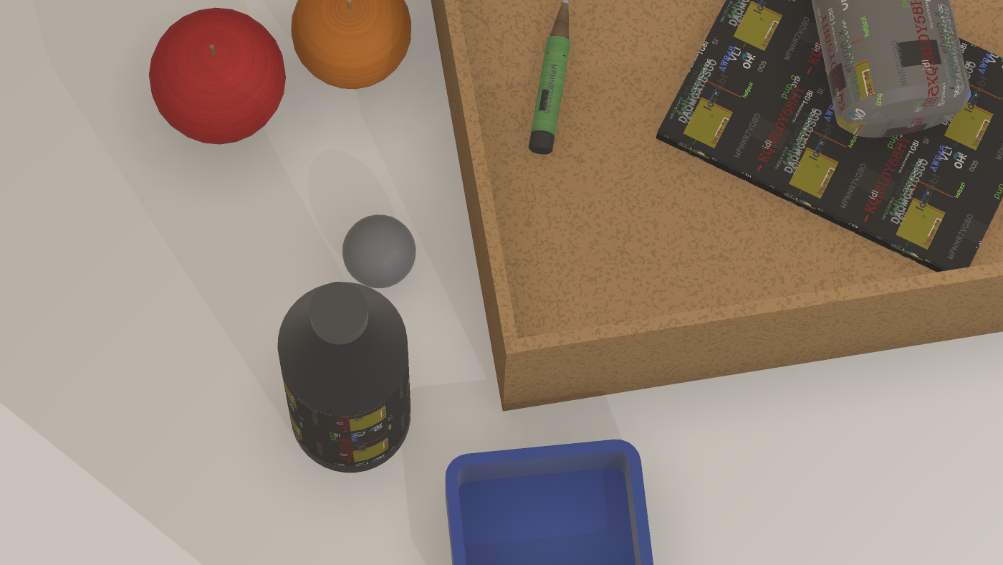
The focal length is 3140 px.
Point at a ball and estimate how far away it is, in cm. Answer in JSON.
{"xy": [379, 251], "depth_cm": 180.2}
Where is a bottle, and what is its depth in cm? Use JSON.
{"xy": [346, 376], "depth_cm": 165.0}
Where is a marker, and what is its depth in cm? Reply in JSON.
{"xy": [551, 84], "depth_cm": 186.1}
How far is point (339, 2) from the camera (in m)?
1.823
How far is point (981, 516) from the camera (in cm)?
180.4
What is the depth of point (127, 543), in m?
1.792
